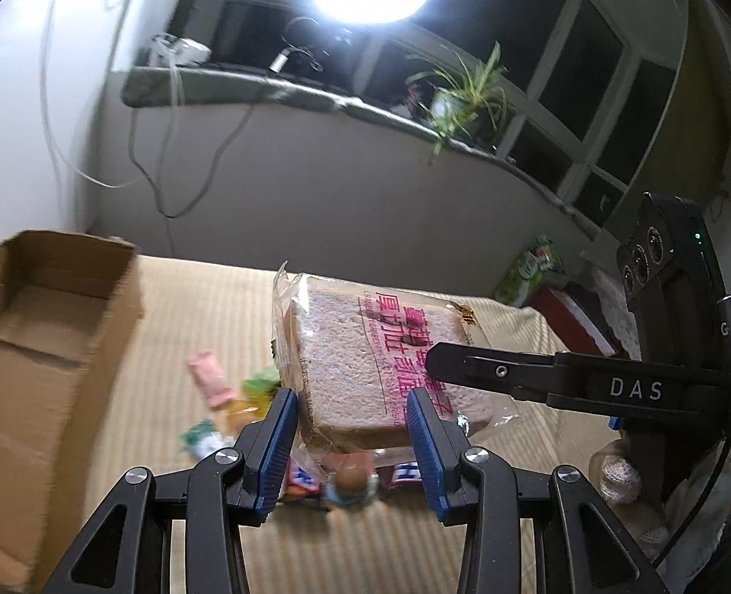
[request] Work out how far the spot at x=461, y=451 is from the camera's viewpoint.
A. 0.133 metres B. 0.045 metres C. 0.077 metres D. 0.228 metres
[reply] C
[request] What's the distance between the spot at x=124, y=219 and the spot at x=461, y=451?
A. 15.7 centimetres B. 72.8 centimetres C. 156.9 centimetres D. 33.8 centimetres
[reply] B
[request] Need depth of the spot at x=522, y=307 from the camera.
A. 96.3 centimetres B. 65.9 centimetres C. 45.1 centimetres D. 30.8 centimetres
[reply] A
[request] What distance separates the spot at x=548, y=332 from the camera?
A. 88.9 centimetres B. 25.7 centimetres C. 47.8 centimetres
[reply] C
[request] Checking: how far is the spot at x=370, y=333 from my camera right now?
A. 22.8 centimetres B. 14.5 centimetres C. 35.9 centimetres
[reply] B
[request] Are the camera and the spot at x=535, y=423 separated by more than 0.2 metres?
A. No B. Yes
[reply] B
